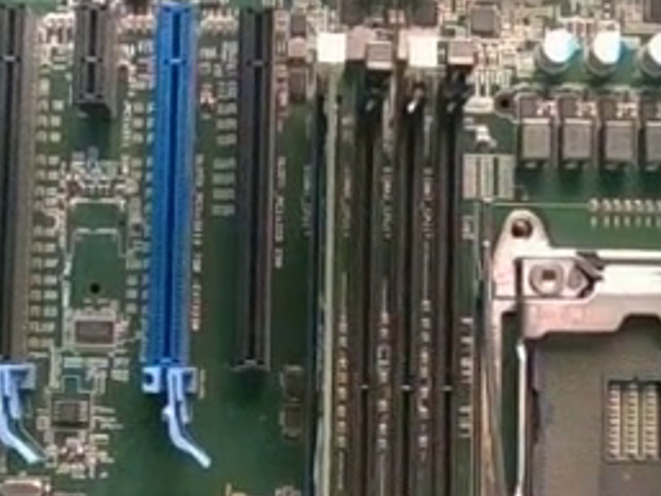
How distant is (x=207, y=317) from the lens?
0.255m

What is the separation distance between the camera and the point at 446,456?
0.250 metres

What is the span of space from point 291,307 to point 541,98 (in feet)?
0.274

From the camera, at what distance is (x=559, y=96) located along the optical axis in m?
0.265

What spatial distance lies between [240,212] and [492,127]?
0.225ft

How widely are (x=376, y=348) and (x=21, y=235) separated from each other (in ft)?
0.305

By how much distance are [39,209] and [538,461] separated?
141 millimetres

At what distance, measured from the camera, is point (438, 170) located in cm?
26.0

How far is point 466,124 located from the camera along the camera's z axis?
0.264m

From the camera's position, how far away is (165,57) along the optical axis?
0.252 metres

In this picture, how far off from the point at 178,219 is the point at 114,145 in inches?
1.12

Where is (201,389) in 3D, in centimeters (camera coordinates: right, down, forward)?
(-3.2, 3.6, 25.2)

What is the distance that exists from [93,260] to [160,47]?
0.183 feet

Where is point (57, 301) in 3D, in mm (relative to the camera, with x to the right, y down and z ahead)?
(-69, 14, 254)

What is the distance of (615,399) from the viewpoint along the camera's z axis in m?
0.255

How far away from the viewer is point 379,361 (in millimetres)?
253

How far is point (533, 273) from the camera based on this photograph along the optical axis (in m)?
0.252

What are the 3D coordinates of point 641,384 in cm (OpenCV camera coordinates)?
(7.8, 3.4, 25.5)
